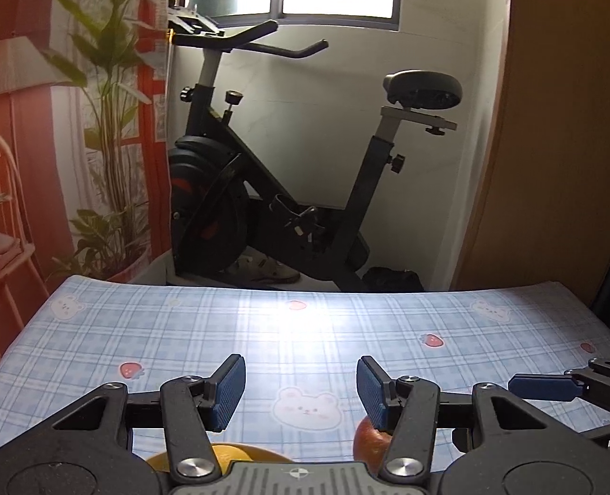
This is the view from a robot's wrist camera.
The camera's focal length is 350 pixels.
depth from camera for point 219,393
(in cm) Around 9.9cm
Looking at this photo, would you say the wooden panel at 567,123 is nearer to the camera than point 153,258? Yes
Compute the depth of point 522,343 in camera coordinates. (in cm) Around 38.3cm
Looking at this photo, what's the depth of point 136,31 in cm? Around 69.9cm
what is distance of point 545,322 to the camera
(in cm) Around 42.3cm
